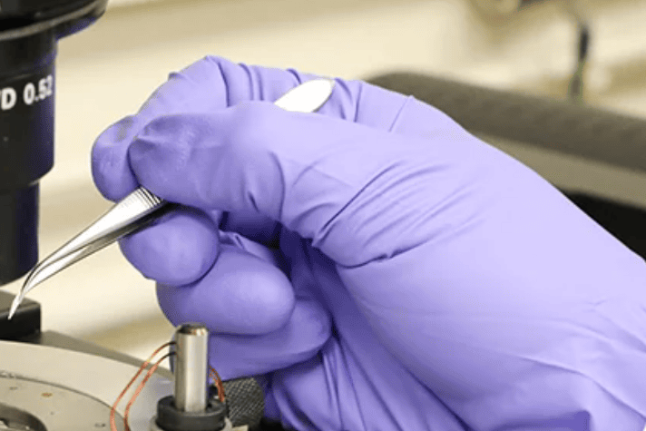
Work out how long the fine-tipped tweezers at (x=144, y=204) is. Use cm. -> 11.7 centimetres
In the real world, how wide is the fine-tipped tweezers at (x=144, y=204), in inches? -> 0.4 inches
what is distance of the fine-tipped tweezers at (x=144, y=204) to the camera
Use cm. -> 74.0 centimetres
